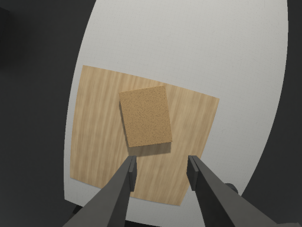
Query: Work out how far the box seen at [146, 116] is from the surface at [56, 47]. Roughly is fine. Spell it out.
Result: One thousand three hundred fifty-four millimetres.
Query: Can you tell me whether the box seen at [146, 116] or the surface at [65, 99] is closer to the camera?
Result: The box seen at [146, 116].
Query: Can you measure the surface at [143, 61] to the surface at [172, 20]? Roughly is fine. Spell it out.
Result: One hundred twenty-one millimetres.
